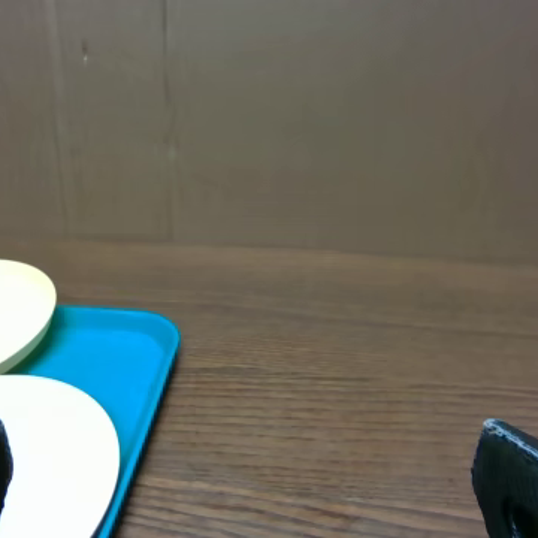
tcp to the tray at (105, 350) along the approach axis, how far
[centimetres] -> 28.0 centimetres
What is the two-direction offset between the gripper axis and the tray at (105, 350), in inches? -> 4.7 inches left and 6.7 inches down
